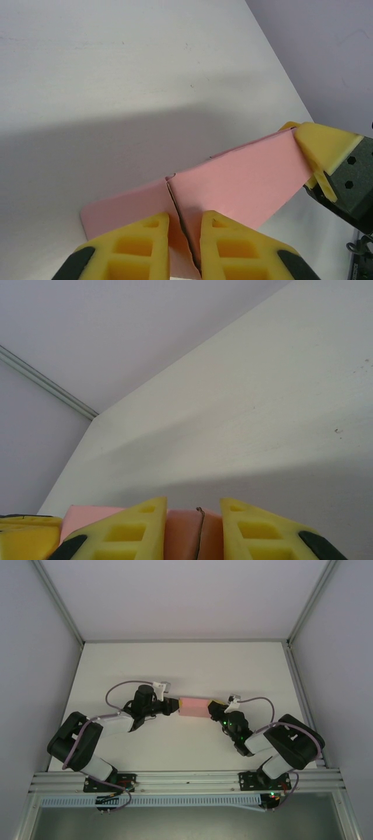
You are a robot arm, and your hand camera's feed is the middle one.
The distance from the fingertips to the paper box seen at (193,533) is 13 mm.
